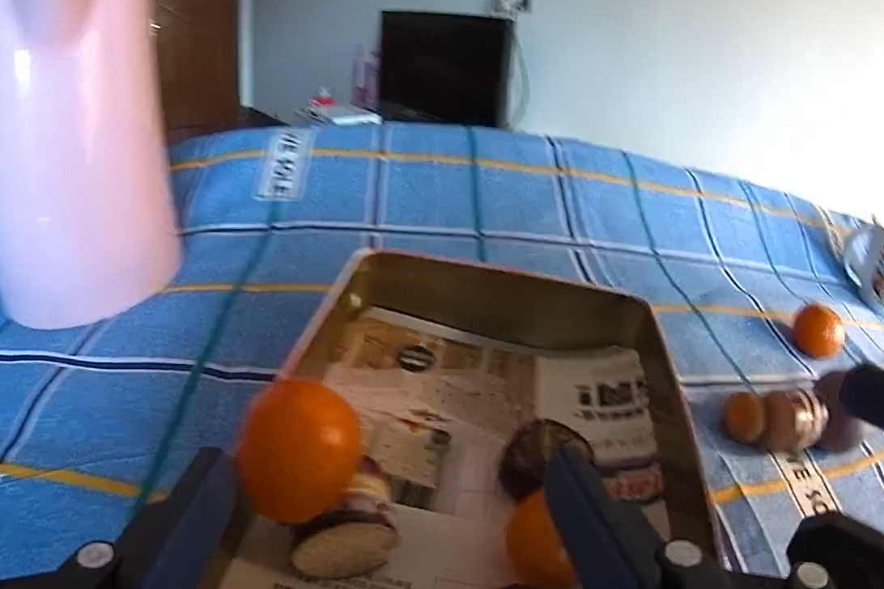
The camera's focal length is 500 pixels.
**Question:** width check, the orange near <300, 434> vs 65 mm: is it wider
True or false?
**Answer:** False

